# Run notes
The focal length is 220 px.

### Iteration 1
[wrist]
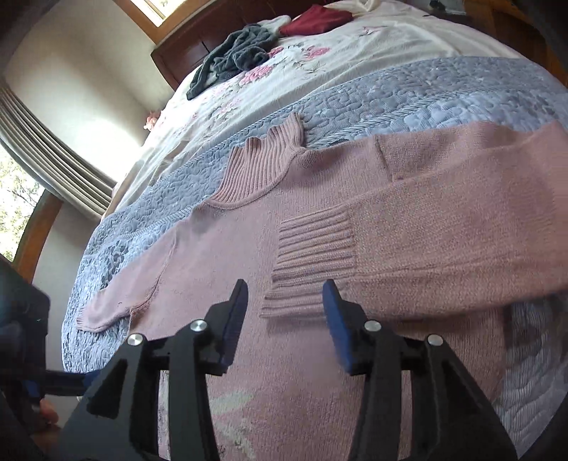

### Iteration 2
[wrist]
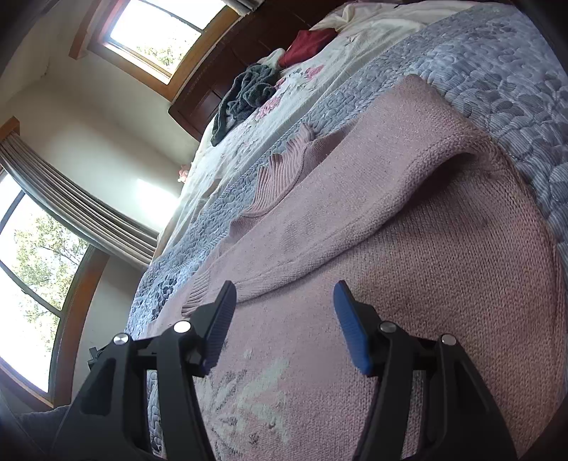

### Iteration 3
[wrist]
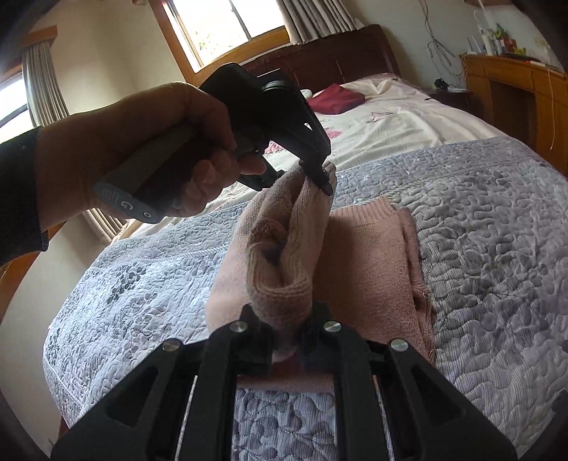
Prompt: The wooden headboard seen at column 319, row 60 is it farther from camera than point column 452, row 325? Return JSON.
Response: {"value": true}

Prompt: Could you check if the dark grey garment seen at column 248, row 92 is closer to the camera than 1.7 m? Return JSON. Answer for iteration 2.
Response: {"value": true}

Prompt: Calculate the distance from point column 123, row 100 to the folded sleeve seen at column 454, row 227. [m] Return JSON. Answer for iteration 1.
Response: {"value_m": 2.432}

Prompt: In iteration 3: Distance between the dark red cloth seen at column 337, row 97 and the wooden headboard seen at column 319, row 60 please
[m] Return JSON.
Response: {"value_m": 0.577}

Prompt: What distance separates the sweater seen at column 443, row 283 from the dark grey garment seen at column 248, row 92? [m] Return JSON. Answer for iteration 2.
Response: {"value_m": 1.045}

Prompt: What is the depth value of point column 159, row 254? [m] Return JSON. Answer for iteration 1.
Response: {"value_m": 0.349}

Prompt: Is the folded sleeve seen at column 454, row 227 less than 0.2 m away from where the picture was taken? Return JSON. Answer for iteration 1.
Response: {"value": true}

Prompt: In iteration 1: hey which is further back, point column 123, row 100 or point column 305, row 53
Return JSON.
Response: {"value": "point column 123, row 100"}

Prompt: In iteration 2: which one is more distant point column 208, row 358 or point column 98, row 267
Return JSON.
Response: {"value": "point column 98, row 267"}

